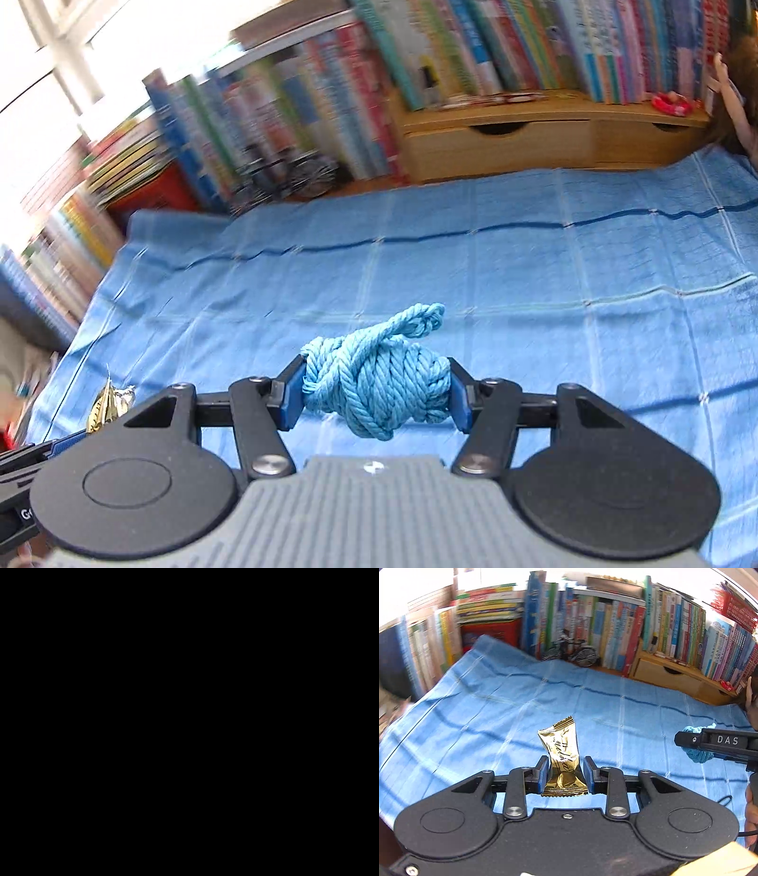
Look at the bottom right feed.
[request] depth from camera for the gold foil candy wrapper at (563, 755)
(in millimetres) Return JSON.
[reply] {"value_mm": 149}
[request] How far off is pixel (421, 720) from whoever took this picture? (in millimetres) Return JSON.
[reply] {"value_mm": 283}
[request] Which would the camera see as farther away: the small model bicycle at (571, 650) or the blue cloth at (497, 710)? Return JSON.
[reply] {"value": "small model bicycle"}
